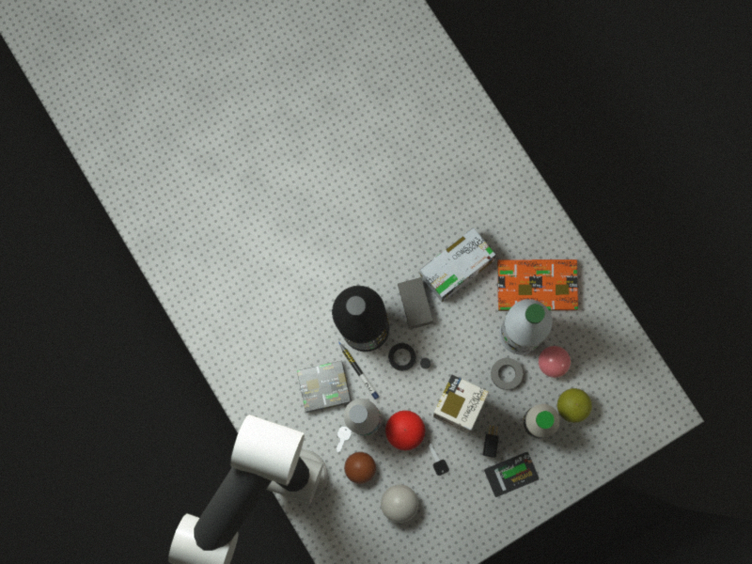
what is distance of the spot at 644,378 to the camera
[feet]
7.1 ft
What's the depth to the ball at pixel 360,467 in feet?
6.9 ft
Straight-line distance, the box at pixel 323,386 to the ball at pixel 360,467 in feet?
0.5 ft
